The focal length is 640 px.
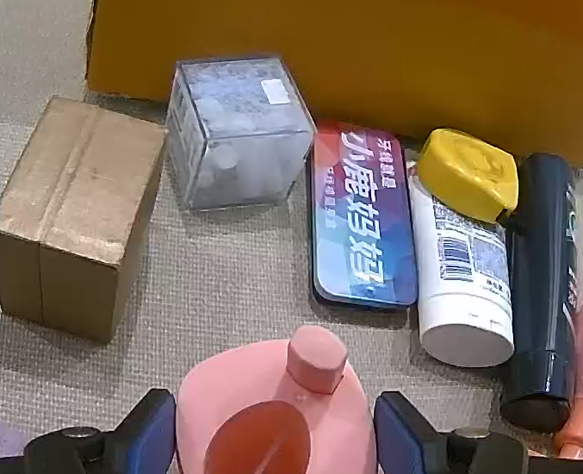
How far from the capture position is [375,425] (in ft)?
0.456

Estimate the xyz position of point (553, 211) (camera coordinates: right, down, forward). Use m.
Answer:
(0.117, -0.012, 0.270)

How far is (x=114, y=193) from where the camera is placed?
0.182m

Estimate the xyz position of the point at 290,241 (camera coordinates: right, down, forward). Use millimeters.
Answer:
(0, 2, 258)

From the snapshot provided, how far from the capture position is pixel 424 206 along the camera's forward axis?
26.3 cm

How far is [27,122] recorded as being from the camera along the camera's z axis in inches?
10.10

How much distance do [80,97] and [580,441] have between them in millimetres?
255

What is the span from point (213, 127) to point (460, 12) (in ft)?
0.376

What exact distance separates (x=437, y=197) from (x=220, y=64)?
0.105 metres

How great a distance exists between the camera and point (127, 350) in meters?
0.209

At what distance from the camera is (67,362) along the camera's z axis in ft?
0.655

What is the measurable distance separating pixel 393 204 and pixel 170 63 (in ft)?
0.356

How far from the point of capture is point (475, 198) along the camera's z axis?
26.2cm

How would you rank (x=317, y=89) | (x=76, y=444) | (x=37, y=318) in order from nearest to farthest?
(x=76, y=444)
(x=37, y=318)
(x=317, y=89)

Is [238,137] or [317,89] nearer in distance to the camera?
[238,137]

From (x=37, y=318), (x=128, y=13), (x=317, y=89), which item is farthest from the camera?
(x=317, y=89)

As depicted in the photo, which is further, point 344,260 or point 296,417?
point 344,260

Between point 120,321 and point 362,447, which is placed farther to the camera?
point 120,321

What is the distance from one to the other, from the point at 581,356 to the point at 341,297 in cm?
10.3

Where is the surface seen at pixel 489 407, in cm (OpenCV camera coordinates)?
(7.7, 6.6, 23.5)

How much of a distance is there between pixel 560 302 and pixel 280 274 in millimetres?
113

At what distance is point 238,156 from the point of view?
0.232 meters

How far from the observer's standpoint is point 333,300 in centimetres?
23.5
